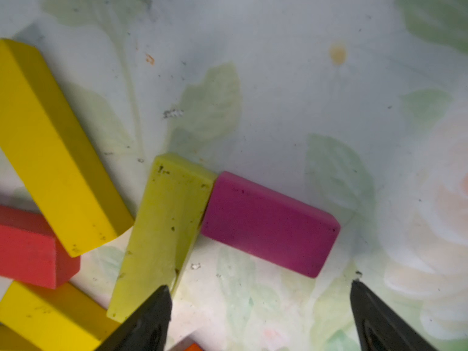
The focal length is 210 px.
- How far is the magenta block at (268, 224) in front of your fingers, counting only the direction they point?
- 1.2 centimeters
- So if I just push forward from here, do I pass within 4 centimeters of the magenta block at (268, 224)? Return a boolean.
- true
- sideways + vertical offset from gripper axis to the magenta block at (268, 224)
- 0.6 centimeters to the right and 2.6 centimeters up
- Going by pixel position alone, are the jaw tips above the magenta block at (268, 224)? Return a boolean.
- false
